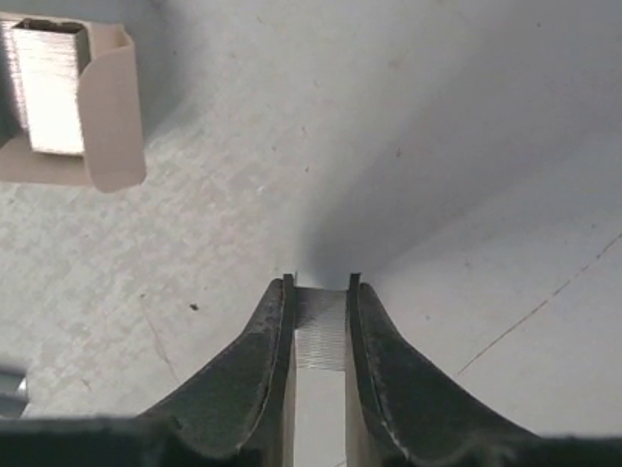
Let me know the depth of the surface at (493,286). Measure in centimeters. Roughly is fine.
Approx. 16 cm
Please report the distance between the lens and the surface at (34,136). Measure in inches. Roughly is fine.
Approx. 5 in
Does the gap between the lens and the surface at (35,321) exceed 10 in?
No
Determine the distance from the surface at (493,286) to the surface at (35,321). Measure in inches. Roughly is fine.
Approx. 5 in
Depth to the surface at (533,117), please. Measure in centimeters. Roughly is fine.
Approx. 13 cm
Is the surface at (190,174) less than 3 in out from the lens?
No
